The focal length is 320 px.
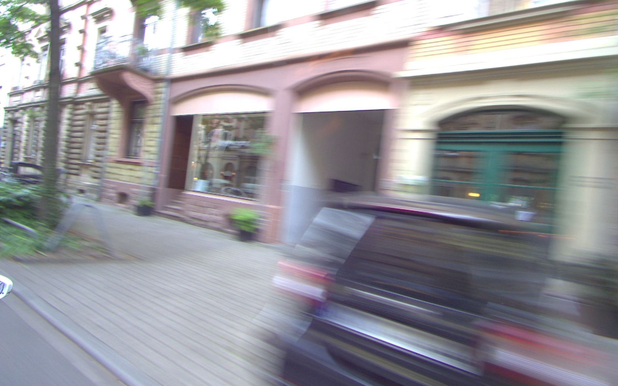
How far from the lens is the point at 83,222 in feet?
27.8

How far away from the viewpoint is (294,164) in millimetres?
8386

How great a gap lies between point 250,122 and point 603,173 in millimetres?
12457

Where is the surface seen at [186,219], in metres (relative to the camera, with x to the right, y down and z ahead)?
(-3.78, 0.52, 9.68)

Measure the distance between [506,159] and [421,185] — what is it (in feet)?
4.71

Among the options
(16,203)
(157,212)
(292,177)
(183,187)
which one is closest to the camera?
(16,203)

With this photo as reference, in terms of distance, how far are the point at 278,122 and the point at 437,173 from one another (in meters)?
4.02

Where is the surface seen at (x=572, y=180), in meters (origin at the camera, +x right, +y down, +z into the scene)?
(4.06, -0.31, 4.93)

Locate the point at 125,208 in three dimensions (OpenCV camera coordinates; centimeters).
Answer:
(-665, 24, 1144)

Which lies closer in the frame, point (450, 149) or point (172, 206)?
point (450, 149)

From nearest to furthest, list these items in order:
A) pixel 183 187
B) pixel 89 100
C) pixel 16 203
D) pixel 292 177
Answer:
pixel 16 203, pixel 292 177, pixel 183 187, pixel 89 100

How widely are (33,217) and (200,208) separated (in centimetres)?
372

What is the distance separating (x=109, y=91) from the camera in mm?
11651

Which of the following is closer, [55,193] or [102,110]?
[55,193]

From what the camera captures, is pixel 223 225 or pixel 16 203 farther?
pixel 223 225

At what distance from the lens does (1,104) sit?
2030 centimetres

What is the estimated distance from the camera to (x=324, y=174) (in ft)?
32.0

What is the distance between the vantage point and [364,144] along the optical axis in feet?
39.4

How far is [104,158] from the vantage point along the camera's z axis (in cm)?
1240

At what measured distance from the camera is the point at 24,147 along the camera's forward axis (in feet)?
56.0

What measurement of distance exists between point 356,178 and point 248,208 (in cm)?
490

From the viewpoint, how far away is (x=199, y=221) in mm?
9362

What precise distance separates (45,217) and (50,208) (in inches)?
7.2
